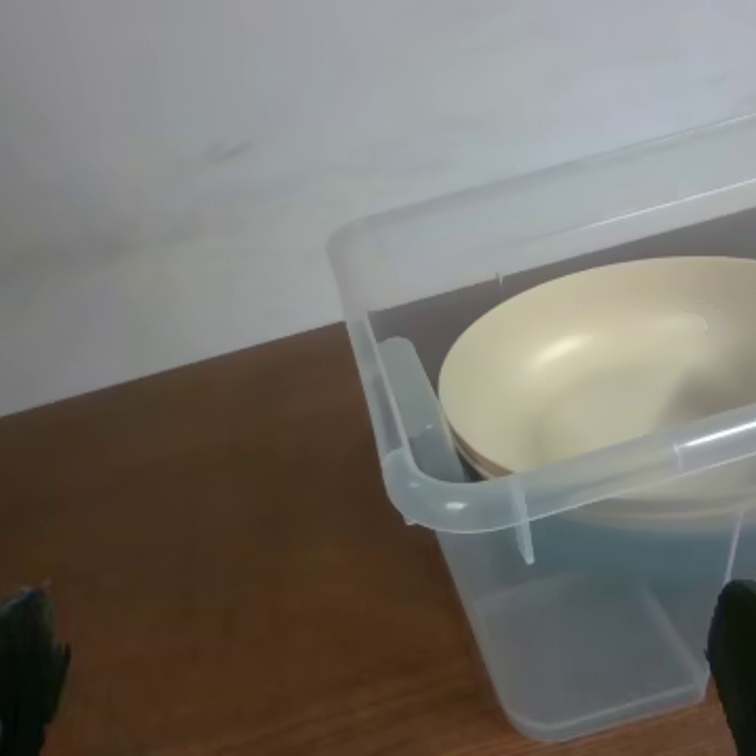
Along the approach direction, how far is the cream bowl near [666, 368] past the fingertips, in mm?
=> ~277mm
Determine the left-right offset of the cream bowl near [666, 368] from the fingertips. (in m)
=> 0.154m to the right
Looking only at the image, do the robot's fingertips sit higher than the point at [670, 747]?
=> yes
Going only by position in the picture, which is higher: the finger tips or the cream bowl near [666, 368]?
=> the cream bowl near [666, 368]
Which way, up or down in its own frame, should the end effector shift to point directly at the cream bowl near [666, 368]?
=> down
